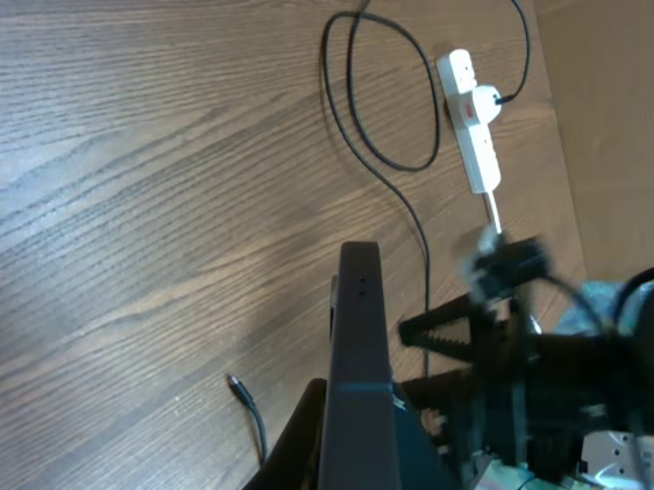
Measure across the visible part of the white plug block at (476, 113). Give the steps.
Actual span ≈ 20.7 cm
Edges: (459, 49), (497, 185)
Apparent span = √((497 - 459)² + (185 - 49)²) = 141 px
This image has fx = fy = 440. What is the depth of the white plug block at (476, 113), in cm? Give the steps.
Depth = focal length × actual span / apparent span = 440 × 20.7 / 141 = 64.6 cm
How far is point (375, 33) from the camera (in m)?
0.53
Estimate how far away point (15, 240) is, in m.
0.28
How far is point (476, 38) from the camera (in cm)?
70.7
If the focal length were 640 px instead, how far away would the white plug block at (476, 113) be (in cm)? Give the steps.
Depth = focal length × actual span / apparent span = 640 × 20.7 / 141 = 94.0 cm
